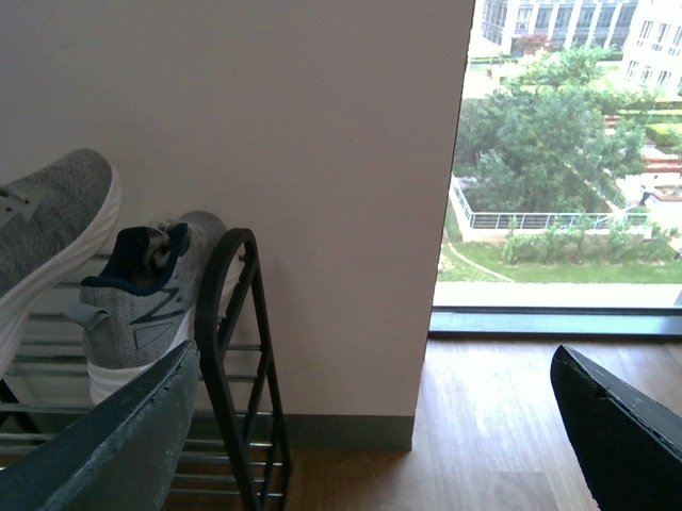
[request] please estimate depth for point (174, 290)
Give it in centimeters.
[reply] Estimated at 34.6 centimetres.
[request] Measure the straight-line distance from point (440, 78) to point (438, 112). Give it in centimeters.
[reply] I get 3.6 centimetres.
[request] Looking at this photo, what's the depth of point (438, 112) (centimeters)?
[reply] Estimated at 47.1 centimetres.
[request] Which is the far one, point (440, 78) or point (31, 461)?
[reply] Point (440, 78), I'd say.
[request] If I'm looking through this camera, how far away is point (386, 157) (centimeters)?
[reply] That's 50.1 centimetres.
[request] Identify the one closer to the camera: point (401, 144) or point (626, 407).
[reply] The closer one is point (626, 407).
